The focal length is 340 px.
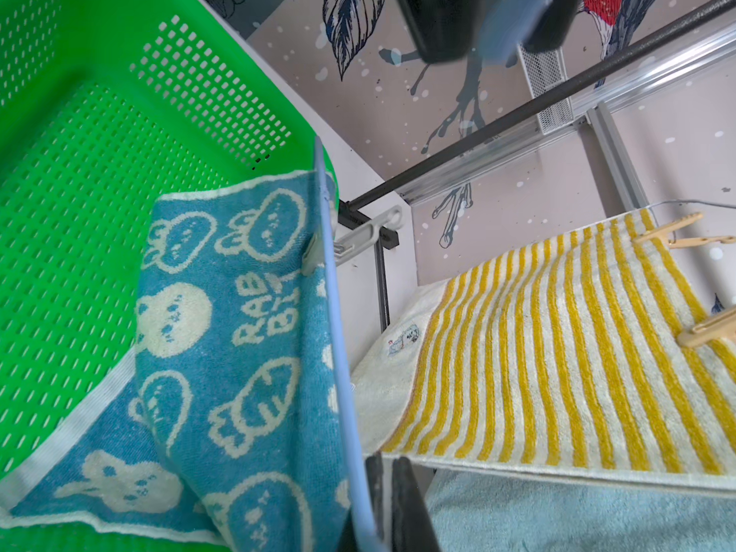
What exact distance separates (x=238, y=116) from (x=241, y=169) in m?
0.058

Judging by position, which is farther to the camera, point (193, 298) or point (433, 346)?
point (433, 346)

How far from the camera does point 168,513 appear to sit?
0.208 metres

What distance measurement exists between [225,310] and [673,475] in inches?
10.76

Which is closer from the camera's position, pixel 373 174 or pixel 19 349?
pixel 19 349

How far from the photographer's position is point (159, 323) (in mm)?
236

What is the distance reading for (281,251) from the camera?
0.221 m

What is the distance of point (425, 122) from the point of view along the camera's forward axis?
27.46 inches

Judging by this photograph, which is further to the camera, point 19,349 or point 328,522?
point 19,349

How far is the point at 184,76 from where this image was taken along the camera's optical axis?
12.82 inches

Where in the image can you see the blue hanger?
[339,369]

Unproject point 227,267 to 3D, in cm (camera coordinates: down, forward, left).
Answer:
(-0.5, 23.6, 9.5)

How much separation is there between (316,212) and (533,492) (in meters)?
0.341

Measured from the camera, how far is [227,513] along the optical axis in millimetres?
164

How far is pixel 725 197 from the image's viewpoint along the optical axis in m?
0.492

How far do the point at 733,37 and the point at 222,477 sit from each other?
2.903 feet

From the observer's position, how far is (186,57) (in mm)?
314

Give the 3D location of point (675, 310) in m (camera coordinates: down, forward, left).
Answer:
(0.024, 0.233, -0.226)
